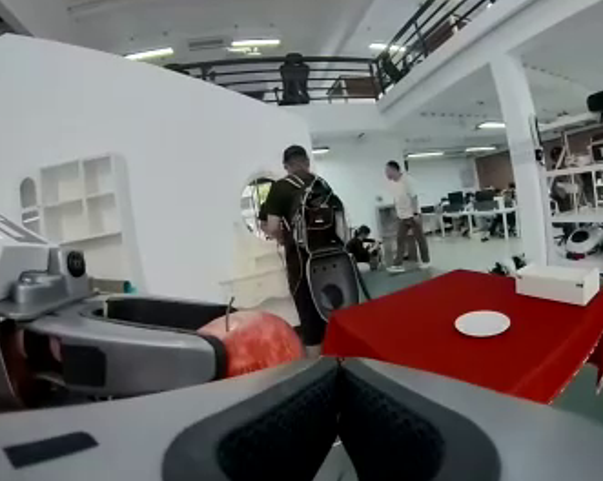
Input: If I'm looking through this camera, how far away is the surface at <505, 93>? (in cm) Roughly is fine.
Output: Depth: 198 cm.
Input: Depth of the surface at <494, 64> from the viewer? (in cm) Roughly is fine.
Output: It's 198 cm away.
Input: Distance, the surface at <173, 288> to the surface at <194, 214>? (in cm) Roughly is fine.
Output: Close to 68 cm.
